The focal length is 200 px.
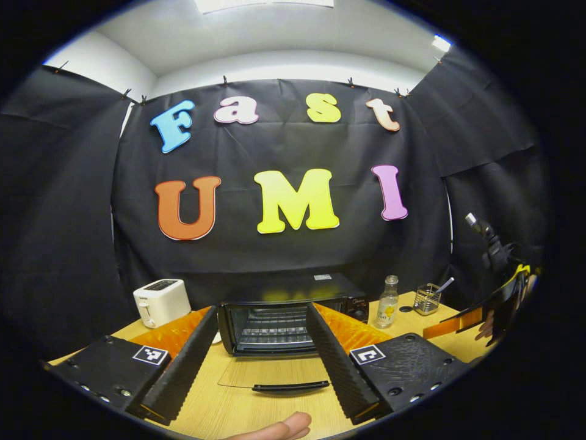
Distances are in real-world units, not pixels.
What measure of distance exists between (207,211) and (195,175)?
0.649 ft

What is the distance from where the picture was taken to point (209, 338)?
3.98 inches

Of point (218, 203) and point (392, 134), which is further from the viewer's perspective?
point (392, 134)

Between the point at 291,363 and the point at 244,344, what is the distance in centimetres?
13.1

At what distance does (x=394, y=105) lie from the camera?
89.8cm

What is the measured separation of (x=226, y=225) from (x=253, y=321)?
1.438 ft

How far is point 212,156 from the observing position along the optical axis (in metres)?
0.780

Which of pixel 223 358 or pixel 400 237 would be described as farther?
pixel 400 237

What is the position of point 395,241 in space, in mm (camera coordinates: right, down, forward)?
(495, 110, 841)

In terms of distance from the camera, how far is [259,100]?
863 mm

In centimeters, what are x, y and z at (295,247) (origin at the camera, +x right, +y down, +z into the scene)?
(1.0, 12.8, 78.6)

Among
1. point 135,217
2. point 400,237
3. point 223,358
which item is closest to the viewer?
point 223,358

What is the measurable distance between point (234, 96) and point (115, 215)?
0.929m

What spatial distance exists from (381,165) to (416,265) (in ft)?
1.964

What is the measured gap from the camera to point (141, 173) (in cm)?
67.1

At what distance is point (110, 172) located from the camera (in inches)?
21.78

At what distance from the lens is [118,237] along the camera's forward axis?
1.995 feet

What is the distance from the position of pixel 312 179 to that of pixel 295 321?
63.2 cm

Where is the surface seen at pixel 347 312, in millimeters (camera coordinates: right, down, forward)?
(125, 224, 369)

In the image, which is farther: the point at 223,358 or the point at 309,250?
the point at 309,250

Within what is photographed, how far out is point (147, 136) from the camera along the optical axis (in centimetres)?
69.1

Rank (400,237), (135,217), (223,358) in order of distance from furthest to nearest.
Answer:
1. (400,237)
2. (135,217)
3. (223,358)

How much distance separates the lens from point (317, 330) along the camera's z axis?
112 millimetres
